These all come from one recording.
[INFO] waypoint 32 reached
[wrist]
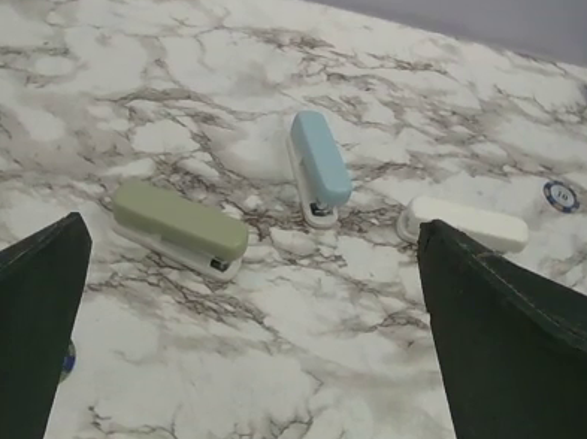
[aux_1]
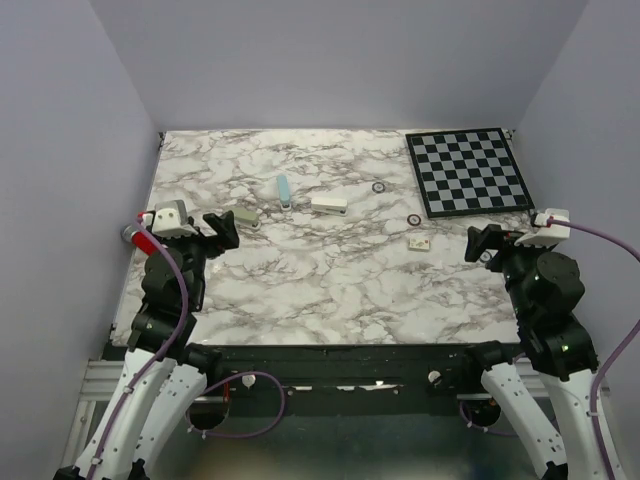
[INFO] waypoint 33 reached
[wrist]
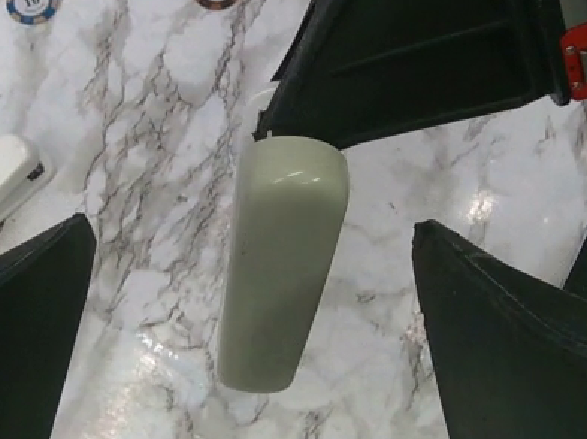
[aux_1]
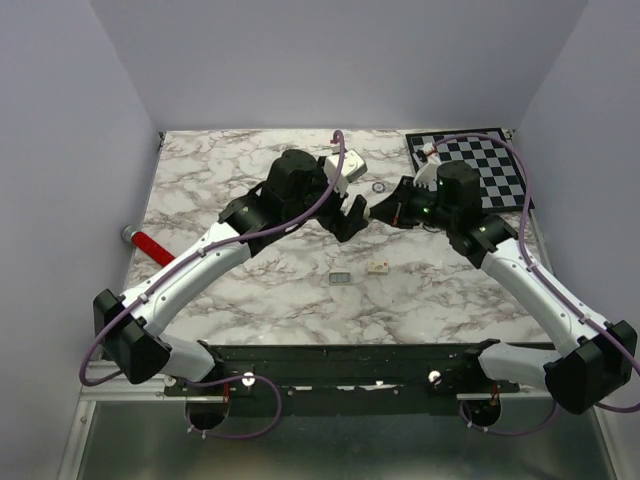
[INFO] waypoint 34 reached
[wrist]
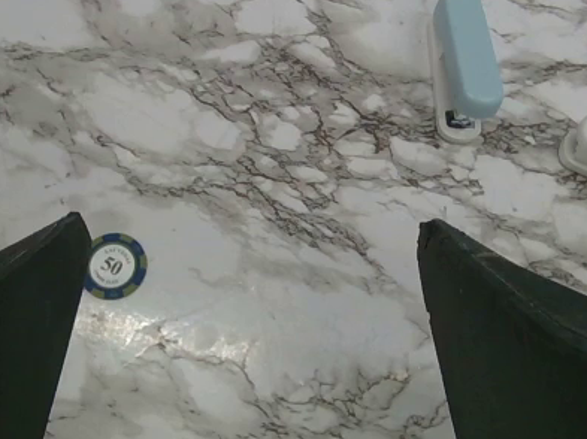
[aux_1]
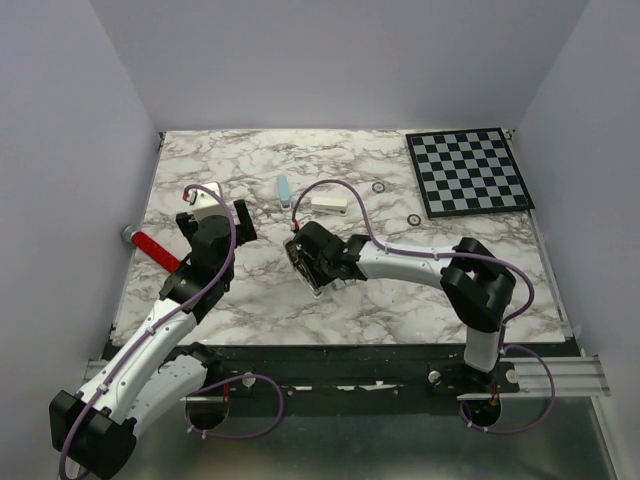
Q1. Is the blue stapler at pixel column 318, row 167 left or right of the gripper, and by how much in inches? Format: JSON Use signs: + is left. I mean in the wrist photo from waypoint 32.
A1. {"left_in": -1.7}

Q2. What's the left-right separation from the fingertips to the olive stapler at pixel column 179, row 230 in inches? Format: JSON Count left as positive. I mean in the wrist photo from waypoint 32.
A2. {"left_in": 2.5}

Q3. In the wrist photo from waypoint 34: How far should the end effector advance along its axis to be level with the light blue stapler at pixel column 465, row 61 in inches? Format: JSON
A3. {"result_in": 8.1}

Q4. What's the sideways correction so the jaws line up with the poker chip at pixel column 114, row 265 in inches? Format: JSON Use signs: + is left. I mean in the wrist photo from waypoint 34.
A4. {"left_in": 3.5}

